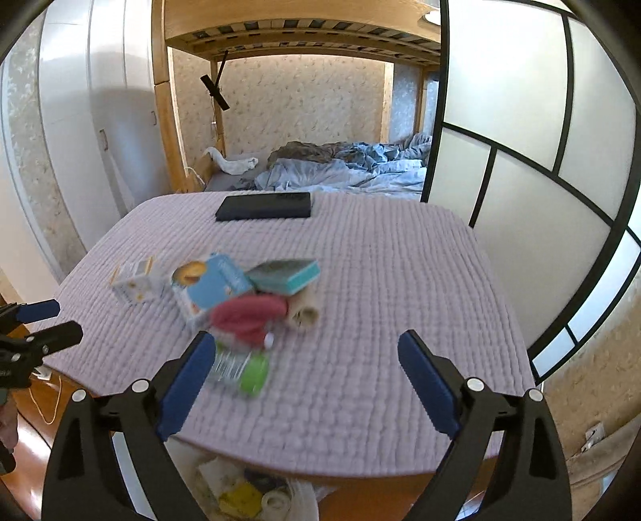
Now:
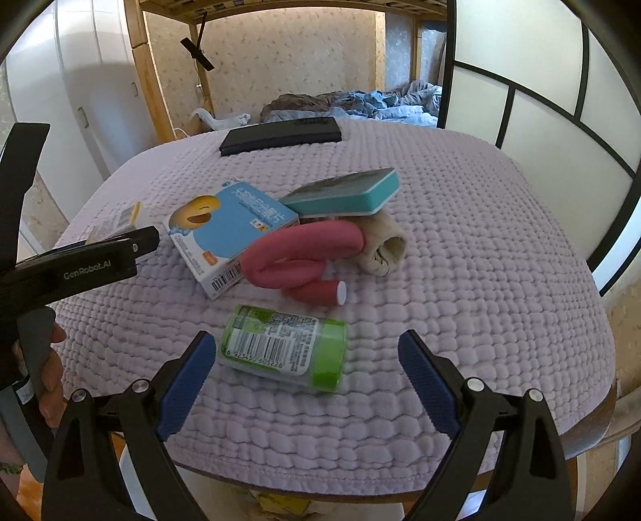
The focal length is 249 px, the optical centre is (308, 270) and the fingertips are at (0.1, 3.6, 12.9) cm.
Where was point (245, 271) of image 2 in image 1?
[212, 320]
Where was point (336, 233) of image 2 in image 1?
[268, 304]
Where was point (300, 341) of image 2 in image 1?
[236, 365]
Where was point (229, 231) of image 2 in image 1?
[210, 291]
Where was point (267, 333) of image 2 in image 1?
[220, 358]
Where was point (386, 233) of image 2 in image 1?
[301, 306]
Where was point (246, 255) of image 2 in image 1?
[214, 311]
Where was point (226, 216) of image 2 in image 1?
[209, 280]
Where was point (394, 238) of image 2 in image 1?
[307, 310]
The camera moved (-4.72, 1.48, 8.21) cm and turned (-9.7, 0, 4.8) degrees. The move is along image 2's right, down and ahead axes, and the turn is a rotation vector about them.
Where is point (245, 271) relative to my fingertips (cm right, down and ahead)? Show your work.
Same point in image 1: (212, 320)
Lens distortion: too large to triangulate
Depth by eye ≈ 11.5 cm
Right of the camera = (x - centre x) × depth / focal length = (245 - 308) × 11.5 / 249 = -2.9 cm
Down from the camera = (y - centre y) × depth / focal length = (271 - 270) × 11.5 / 249 = 0.0 cm
Offset = (right, down, depth) - fingertips = (-2.9, 0.0, 11.5) - (0.1, 3.6, 12.9) = (-3.0, -3.6, -1.4) cm
If I closed now, would that point be between the fingertips? no
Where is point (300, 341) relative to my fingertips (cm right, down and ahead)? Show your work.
Same point in image 1: (236, 365)
Lens distortion: too large to triangulate
Depth by eye ≈ 11.0 cm
Right of the camera = (x - centre x) × depth / focal length = (300 - 308) × 11.0 / 249 = -0.4 cm
Down from the camera = (y - centre y) × depth / focal length = (341 - 270) × 11.0 / 249 = 3.1 cm
Offset = (right, down, depth) - fingertips = (-0.4, 3.1, 11.0) - (0.1, 3.6, 12.9) = (-0.5, -0.5, -1.9) cm
If I closed now, would that point be between the fingertips? yes
